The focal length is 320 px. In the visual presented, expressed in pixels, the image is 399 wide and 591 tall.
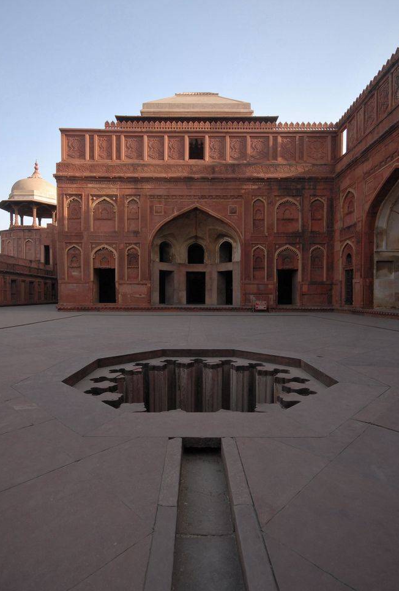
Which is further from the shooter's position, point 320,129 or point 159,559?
point 320,129

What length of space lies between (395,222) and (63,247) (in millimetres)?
12516

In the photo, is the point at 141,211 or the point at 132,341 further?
the point at 141,211

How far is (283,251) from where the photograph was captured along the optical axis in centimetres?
1355

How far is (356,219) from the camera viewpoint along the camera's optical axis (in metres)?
11.4

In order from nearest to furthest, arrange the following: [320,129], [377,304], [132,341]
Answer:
[132,341], [377,304], [320,129]

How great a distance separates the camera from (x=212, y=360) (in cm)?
385

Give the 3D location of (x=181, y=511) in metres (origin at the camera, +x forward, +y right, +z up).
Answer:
(1.17, -0.07, -0.80)

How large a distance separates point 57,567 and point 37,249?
25898 millimetres

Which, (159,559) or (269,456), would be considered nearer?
(159,559)

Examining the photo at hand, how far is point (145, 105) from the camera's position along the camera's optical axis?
1782cm

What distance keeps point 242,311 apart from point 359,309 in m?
4.19

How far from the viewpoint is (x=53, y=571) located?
828mm

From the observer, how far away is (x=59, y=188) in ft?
44.3

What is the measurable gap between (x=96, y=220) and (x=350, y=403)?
1338cm

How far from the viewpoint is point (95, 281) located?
13.8 meters

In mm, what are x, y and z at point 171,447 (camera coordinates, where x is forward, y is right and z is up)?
(1512, -136, -725)

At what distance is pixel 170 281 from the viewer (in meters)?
15.8

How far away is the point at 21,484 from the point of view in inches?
48.2

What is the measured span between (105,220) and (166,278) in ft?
13.5

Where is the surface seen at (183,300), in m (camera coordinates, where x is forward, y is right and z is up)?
(15.79, -0.78, -0.23)

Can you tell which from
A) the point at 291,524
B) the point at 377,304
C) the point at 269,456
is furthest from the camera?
the point at 377,304

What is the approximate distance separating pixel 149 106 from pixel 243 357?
1813 cm
